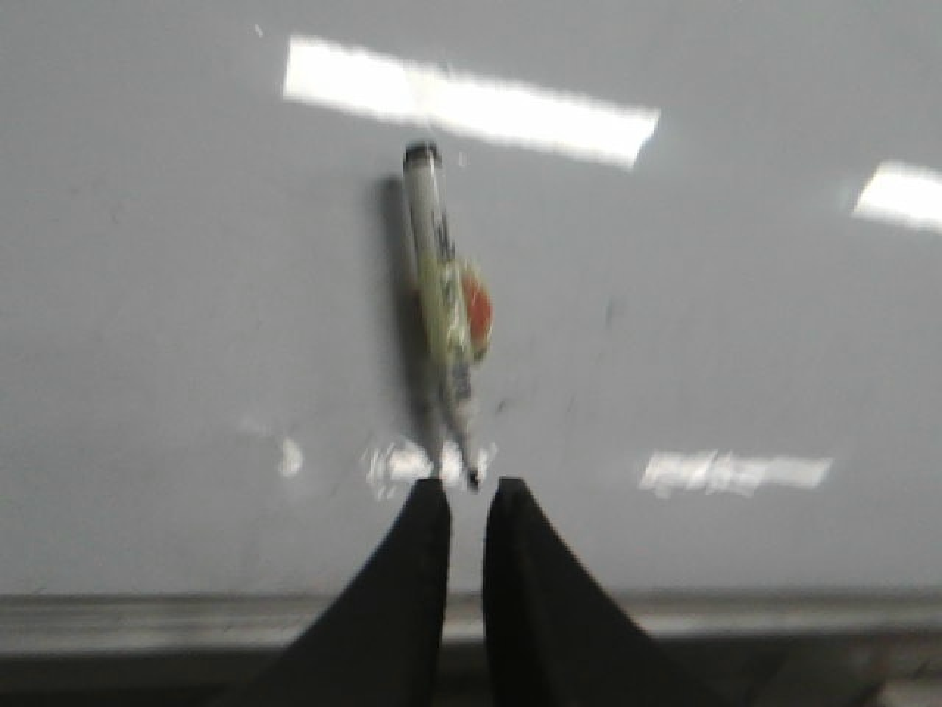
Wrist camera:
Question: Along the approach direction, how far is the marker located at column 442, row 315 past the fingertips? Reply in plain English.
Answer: About 6.2 inches, forward only.

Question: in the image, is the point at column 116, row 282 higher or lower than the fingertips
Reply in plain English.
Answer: In the image, the point at column 116, row 282 appears higher than the fingertips.

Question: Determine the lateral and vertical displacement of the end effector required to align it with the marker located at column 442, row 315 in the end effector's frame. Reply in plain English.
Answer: It's 0.3 inches left and 0.8 inches down in the gripper's frame.

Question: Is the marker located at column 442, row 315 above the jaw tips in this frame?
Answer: Yes.

